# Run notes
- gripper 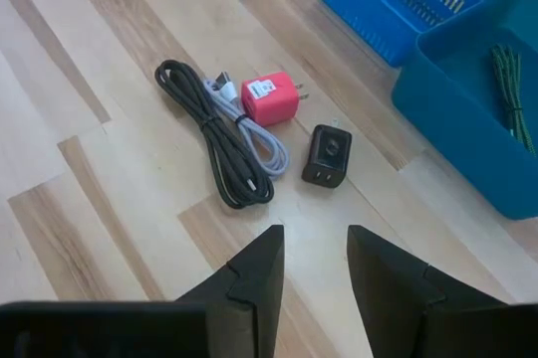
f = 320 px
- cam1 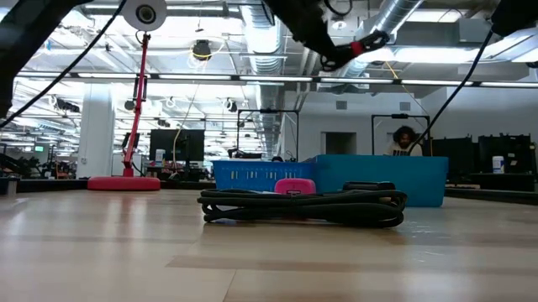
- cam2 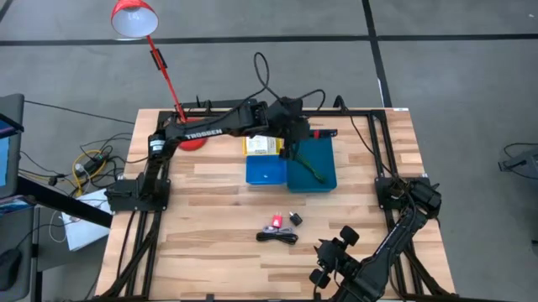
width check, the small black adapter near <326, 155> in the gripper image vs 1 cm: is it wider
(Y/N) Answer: Y
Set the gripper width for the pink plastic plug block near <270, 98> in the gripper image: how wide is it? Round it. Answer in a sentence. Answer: The real width of the pink plastic plug block near <270, 98> in the gripper image is roughly 5 cm.
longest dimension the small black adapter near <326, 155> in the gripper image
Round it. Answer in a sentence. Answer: Taking its longest dimension, the small black adapter near <326, 155> in the gripper image measures about 5 cm.
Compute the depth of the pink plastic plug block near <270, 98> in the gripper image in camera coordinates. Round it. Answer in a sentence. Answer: The depth at the pink plastic plug block near <270, 98> in the gripper image is 26 cm.
